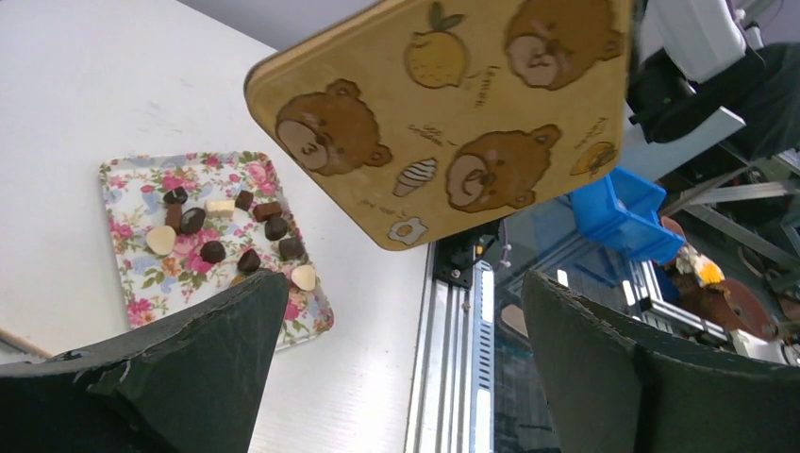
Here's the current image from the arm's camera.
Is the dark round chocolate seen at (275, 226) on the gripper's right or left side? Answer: Left.
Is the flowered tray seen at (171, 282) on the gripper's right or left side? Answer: Left.
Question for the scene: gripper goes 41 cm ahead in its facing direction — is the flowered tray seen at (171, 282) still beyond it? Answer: No.
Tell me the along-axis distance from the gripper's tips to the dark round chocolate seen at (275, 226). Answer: About 27.8 cm.
